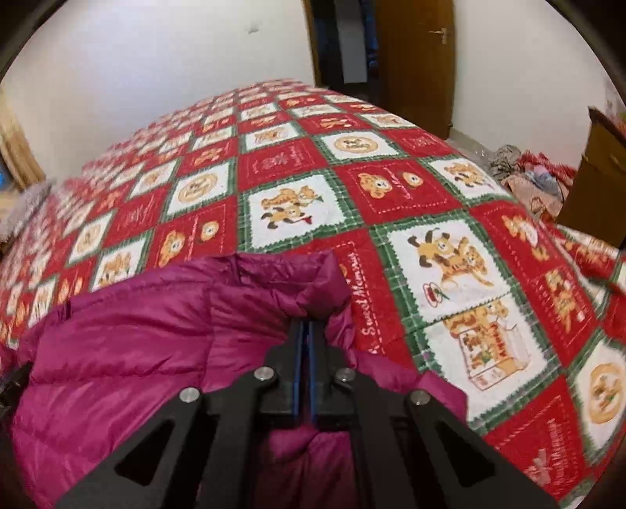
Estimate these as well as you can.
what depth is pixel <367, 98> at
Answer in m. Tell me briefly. The depth of pixel <367, 98> is 2.258 m.
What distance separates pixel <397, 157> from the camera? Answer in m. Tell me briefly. By my estimate, pixel <397, 157> is 0.205 m from the camera.
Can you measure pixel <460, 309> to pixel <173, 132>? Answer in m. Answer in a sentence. Pixel <173, 132> lies at a distance from pixel <460, 309> of about 0.609 m.
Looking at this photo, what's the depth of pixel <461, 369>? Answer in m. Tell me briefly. By my estimate, pixel <461, 369> is 0.085 m from the camera.
